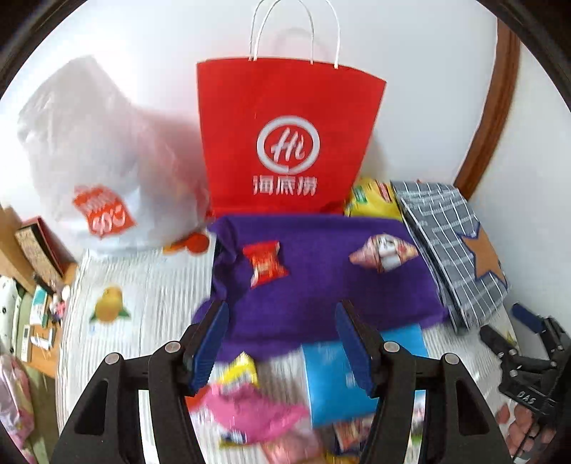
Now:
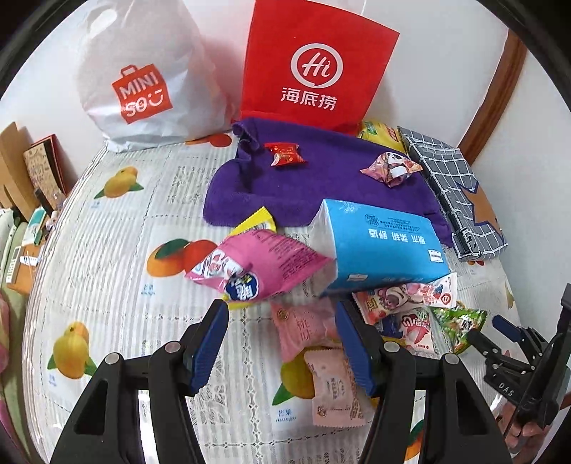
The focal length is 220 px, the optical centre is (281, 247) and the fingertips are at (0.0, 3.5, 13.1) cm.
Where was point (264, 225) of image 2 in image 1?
[246, 376]
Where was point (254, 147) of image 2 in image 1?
[231, 261]
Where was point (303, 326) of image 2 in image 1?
[287, 455]
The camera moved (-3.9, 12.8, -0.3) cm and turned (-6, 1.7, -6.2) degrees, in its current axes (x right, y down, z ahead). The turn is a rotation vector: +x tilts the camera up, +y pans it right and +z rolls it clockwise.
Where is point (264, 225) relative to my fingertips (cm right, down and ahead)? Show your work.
Match in image 1: (246, 376)
Lens distortion: too large to triangulate
Depth ≈ 21.0 cm
Right of the camera = (x − centre x) × depth / focal length = (264 − 281) × 21.0 / 220 = -1.6 cm
Down from the camera = (y − centre y) × depth / focal length = (225 − 247) × 21.0 / 220 = -2.1 cm
Offset = (right, down, depth) − fingertips = (-1.6, -2.1, 21.0) − (0.0, 3.5, 13.1) = (-1.6, -5.6, 7.9) cm
Would the fingertips close on that exact spot? no
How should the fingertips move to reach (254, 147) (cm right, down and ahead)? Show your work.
Match in image 1: (231, 261)
Lens distortion: too large to triangulate
Depth ≈ 30.7 cm
Right of the camera ≈ -4.1 cm
Down from the camera ≈ -15.1 cm
Offset = (right, down, depth) − fingertips = (-4.1, -15.1, 30.7) − (0.0, 3.5, 13.1) = (-4.1, -18.6, 17.6) cm
Would the fingertips close on that exact spot? no
